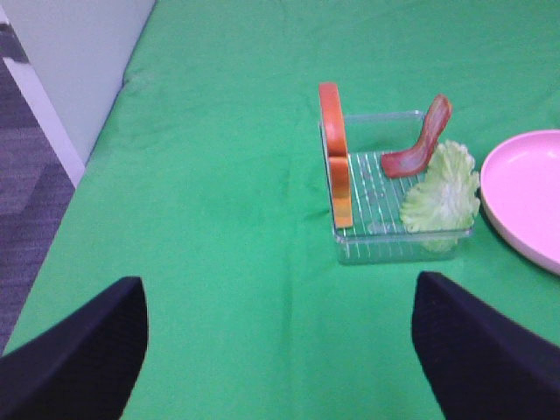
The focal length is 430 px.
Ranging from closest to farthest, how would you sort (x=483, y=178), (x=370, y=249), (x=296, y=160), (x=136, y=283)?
(x=136, y=283)
(x=370, y=249)
(x=483, y=178)
(x=296, y=160)

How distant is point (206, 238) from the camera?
0.486m

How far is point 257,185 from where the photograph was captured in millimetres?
538

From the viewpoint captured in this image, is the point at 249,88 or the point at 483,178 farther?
the point at 249,88

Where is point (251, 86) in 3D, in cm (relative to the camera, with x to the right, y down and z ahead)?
(-4.3, -16.9, 69.9)

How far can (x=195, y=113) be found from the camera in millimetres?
654

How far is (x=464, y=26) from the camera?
790mm

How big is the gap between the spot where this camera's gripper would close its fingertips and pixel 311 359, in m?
0.290

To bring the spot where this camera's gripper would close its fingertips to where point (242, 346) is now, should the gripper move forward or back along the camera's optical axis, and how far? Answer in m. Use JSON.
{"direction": "forward", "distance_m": 0.275}

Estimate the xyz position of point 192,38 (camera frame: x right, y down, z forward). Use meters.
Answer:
(-0.162, -0.289, 0.826)

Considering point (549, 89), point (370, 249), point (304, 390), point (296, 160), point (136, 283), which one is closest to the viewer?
point (136, 283)

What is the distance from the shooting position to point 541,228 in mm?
457

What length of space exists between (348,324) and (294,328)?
0.167 ft

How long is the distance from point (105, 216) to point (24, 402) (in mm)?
485

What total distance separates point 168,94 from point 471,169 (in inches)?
18.82

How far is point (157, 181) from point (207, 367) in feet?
0.845

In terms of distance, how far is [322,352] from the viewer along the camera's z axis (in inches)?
15.26

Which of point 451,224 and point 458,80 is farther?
point 458,80

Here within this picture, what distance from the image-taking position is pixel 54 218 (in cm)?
141.4

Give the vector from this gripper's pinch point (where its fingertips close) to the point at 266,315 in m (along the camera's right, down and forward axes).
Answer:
(-0.011, 0.088, 0.295)

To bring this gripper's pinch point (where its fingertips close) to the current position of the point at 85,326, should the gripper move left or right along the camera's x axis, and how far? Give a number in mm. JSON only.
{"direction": "left", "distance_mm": 39}

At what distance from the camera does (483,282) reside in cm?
42.6

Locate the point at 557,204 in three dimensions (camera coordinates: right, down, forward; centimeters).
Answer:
(30.7, 1.5, 47.9)

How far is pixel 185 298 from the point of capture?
434 mm

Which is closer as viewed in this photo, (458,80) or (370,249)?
(370,249)

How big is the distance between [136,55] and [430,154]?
558 mm

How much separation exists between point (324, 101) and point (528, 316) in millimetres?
278
